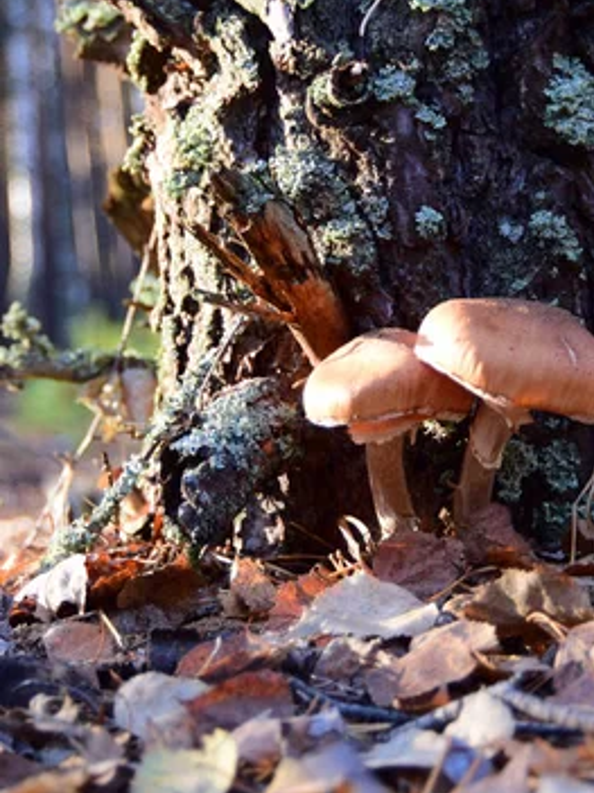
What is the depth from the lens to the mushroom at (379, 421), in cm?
71.3
